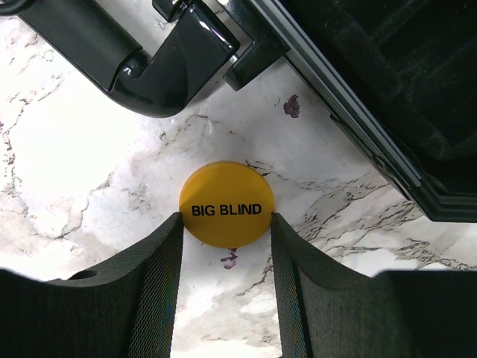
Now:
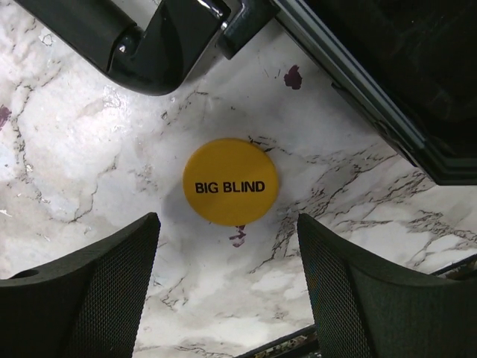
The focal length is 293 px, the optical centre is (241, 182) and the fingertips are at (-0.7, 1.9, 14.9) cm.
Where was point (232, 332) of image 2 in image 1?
[218, 355]
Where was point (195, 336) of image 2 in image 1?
out of view
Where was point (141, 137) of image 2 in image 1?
[137, 156]
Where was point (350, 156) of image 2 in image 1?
[344, 184]
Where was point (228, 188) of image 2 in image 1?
[225, 210]
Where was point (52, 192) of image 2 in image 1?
[40, 207]
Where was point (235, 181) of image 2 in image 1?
[231, 204]
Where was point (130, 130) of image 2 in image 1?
[126, 149]
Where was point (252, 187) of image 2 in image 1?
[248, 210]
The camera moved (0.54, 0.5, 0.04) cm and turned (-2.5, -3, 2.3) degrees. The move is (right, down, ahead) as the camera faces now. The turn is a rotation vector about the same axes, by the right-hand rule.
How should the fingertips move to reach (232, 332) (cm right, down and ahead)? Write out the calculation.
Same point in image 1: (218, 355)
Lens distortion: small
With the camera's turn undone = (218, 355) rotated by (2.5, 3, -2.3) degrees = (240, 338)
Shift in x = 240 - 232 = 8 px, too small to triangulate
Depth by eye: about 20.0 cm
Right of the camera = (x - centre x) * depth / focal length = (232 - 241) * 20.0 / 293 = -0.6 cm
Down from the camera = (y - centre y) * depth / focal length = (332 - 182) * 20.0 / 293 = 10.2 cm
Offset = (right, down, depth) - fingertips = (-0.6, 10.2, 20.0) - (-0.7, 1.9, 14.9) = (0.1, 8.3, 5.1) cm
Would the fingertips close on that exact spot? no
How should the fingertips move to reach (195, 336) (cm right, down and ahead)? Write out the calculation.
Same point in image 1: out of view, so can't triangulate
Depth by eye: about 20.4 cm
Right of the camera = (x - centre x) * depth / focal length = (195 - 241) * 20.4 / 293 = -3.2 cm
Down from the camera = (y - centre y) * depth / focal length = (336 - 182) * 20.4 / 293 = 10.7 cm
Offset = (right, down, depth) - fingertips = (-3.2, 10.7, 20.4) - (-0.7, 1.9, 14.9) = (-2.5, 8.8, 5.5) cm
Would the fingertips close on that exact spot? no
